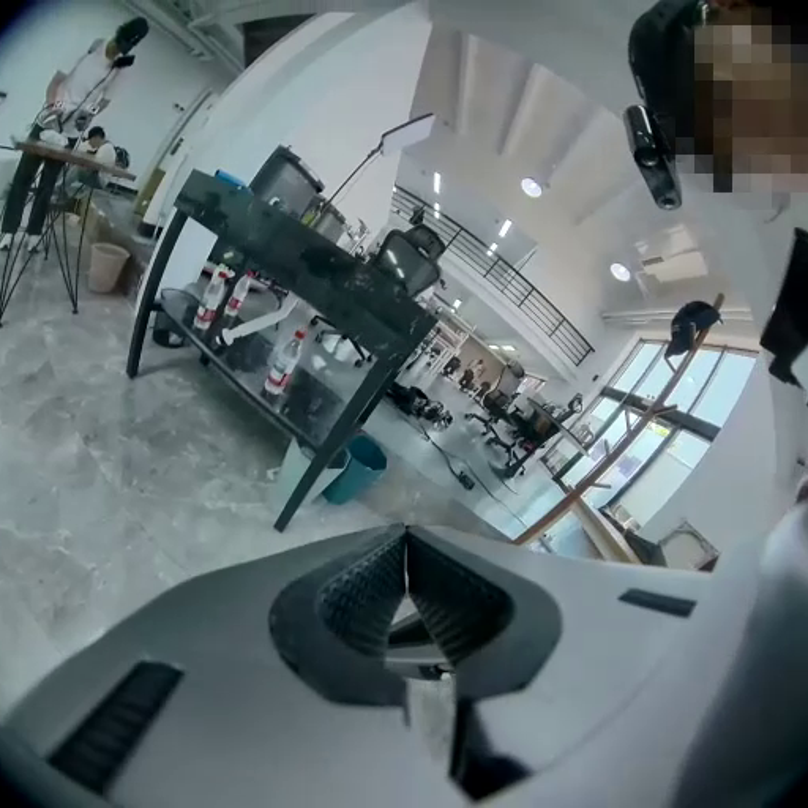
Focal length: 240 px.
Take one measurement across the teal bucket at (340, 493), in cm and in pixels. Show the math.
Real size: about 34.2 cm
Opposite edges: (325, 497), (378, 445)
Size in the image = sqrt((378 - 325)^2 + (497 - 445)^2) = 74 px
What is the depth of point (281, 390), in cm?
77.8
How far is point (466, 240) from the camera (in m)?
5.393
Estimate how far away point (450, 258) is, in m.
5.357
